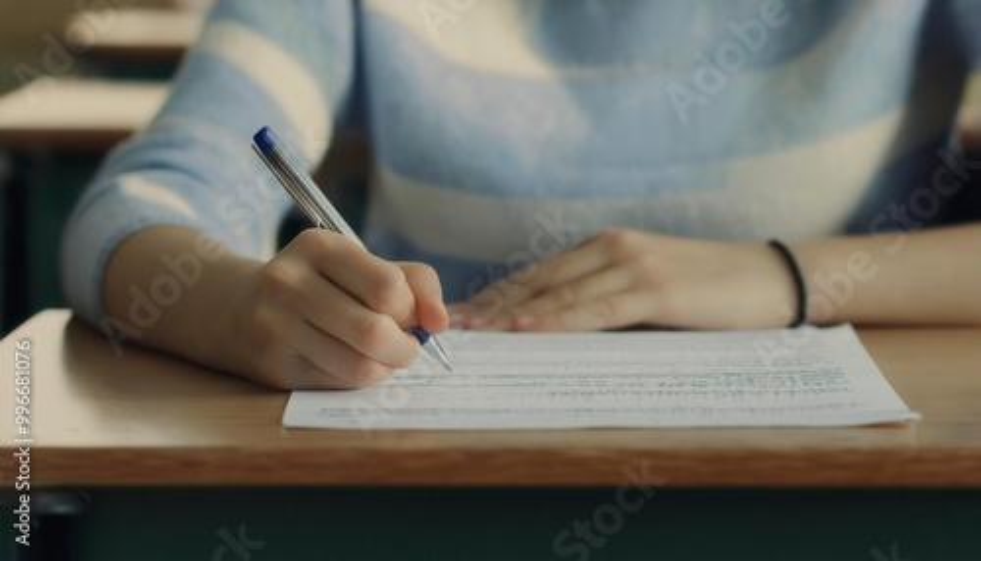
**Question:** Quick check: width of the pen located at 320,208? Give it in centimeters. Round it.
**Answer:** 1

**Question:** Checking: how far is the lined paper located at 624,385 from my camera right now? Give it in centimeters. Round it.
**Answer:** 114

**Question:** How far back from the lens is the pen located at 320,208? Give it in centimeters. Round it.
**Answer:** 118

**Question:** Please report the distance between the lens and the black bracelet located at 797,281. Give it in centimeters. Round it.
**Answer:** 133

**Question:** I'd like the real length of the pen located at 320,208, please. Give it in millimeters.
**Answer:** 145

